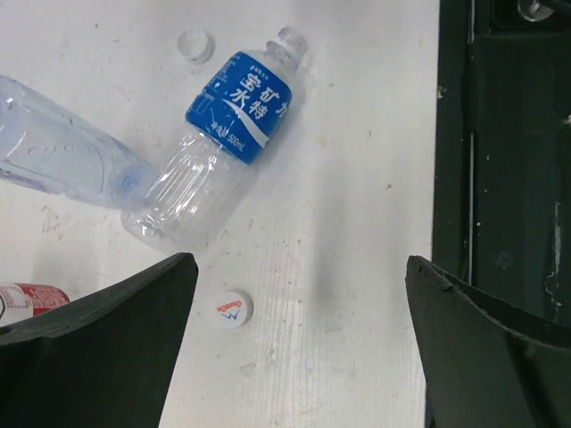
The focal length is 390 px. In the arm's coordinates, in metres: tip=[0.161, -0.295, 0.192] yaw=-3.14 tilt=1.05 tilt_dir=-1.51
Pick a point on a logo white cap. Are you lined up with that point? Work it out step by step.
Logo white cap: at (232, 308)
Where the gripper would land if it went straight down: (330, 274)
Error right in the picture ≈ -0.084 m
Error up in the picture ≈ -0.031 m
Picture right, in the arm's axes = (cos(yaw), sin(yaw)) = (cos(-3.14), sin(-3.14)) = (-1.000, -0.002)
Picture up, in the arm's axes = (-sin(yaw), cos(yaw)) = (0.002, -1.000)
Move = error right × picture right + error up × picture up = -0.084 × (-1.000, -0.002) + (-0.031) × (0.002, -1.000) = (0.084, 0.031) m
Target = tip + move = (0.161, -0.295) + (0.084, 0.031) = (0.245, -0.264) m
Length of the move = √(0.084² + 0.031²) = 0.090 m
Lined up (within 0.02 m)? 0.090 ≥ 0.02, so no
